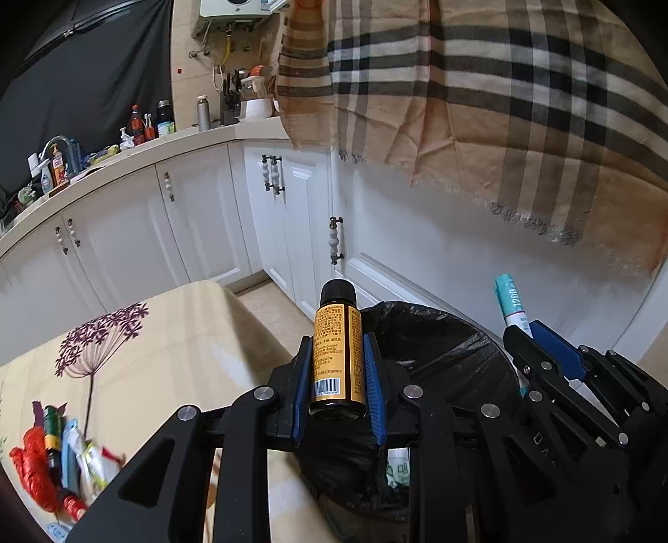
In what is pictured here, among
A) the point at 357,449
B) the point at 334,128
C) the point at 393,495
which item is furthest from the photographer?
the point at 334,128

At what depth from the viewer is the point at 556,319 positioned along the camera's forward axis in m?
0.242

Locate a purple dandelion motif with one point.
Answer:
(100, 338)

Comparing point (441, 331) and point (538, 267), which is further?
point (441, 331)

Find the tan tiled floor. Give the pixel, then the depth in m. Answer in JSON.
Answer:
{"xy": [267, 298], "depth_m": 1.165}

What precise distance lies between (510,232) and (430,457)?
12.13 inches

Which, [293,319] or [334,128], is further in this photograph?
[293,319]

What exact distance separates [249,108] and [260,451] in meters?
1.237

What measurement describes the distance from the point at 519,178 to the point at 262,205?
2.820ft

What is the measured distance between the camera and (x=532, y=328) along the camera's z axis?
5.30 inches

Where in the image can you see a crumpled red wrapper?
(36, 468)

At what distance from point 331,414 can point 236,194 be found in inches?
40.99

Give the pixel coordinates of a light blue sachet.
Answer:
[69, 451]

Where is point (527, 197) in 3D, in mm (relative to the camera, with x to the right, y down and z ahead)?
(188, -82, 192)

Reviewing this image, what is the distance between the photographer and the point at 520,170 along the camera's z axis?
0.607 feet

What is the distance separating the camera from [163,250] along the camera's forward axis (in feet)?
2.808

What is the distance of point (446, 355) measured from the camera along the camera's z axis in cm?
31.9

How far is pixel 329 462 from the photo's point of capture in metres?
0.244

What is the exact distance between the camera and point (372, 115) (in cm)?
29.3

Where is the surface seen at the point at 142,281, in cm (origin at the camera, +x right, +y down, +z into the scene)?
(-81.7, 0.4, 84.3)

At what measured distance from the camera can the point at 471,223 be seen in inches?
12.21
